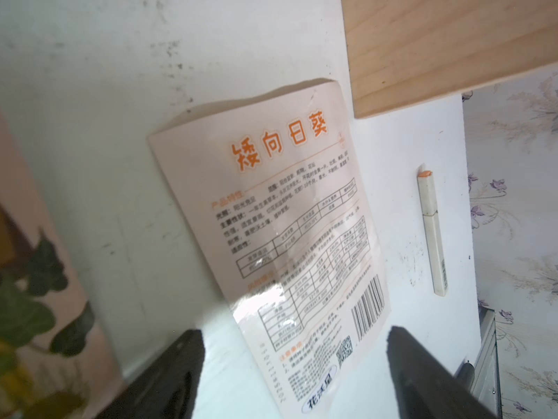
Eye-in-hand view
The photo places the white marker near [433, 235] at a depth of 0.219 m.
The photo places pixel [490, 350] at a depth of 0.399 m.
The photo places the pale seed bag near [293, 217] at a depth of 0.128 m.
The photo places pixel [48, 351] at a depth of 0.077 m.
The photo places pixel [357, 186] at a depth of 0.158 m.
The photo places pixel [243, 370] at a depth of 0.116 m.
Pixel [221, 120] is more remote from the camera than pixel [41, 311] by 0.027 m.
The straight-line distance between pixel [357, 186] and the pale seed bag near [293, 217] is 0.058 m.
